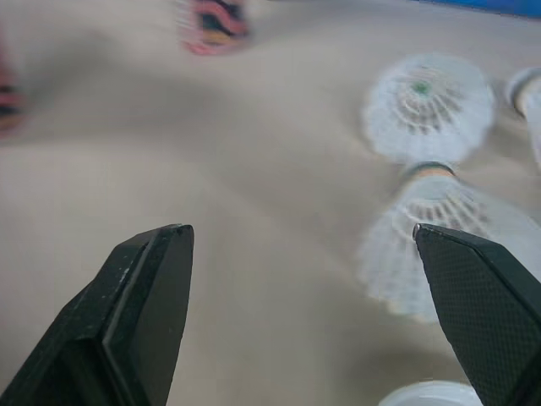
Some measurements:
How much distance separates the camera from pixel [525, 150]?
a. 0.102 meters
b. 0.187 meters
b.
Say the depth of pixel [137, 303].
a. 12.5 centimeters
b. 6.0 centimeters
b.
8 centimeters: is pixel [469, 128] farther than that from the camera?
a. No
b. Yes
b.
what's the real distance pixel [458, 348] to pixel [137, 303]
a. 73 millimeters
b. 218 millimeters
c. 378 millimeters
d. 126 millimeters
a.
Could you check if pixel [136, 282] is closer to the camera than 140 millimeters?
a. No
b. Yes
b.
